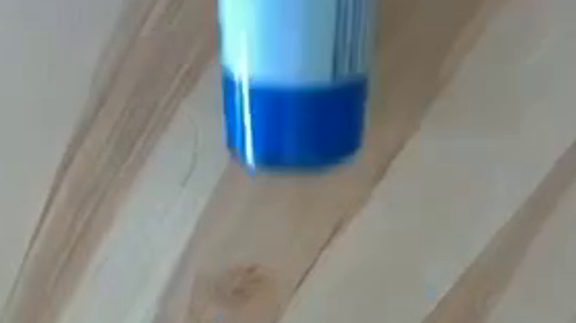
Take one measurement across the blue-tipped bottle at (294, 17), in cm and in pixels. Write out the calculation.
Actual span ≈ 3.3 cm
Endpoints: (220, 17), (373, 17)
Span in pixels = 373 − 220 = 153 px
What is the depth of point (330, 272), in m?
0.221
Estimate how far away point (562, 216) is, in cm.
21.0
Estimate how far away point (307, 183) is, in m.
0.202
